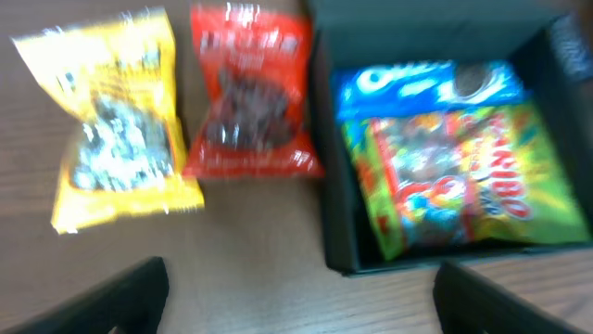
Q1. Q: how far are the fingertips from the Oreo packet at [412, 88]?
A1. 225 millimetres.

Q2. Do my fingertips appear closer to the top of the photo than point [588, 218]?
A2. No.

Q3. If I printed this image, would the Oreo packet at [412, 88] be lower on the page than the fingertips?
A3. No.

